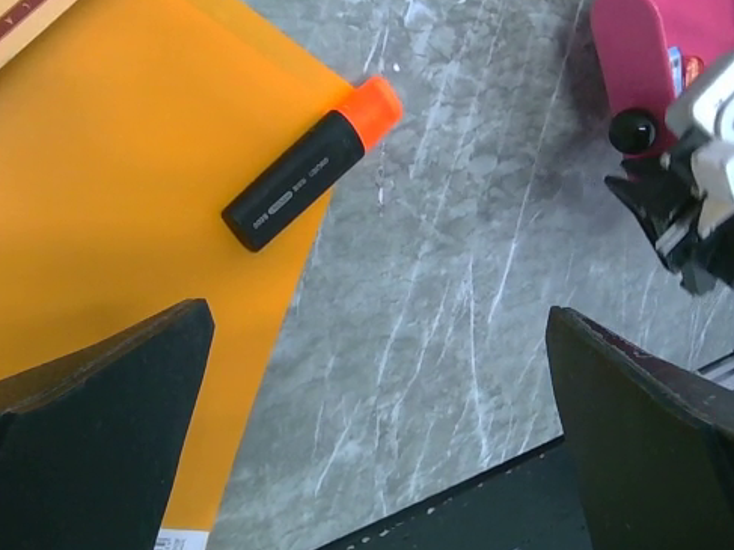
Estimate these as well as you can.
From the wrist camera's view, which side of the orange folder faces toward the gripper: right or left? right
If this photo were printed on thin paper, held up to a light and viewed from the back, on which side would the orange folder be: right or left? right
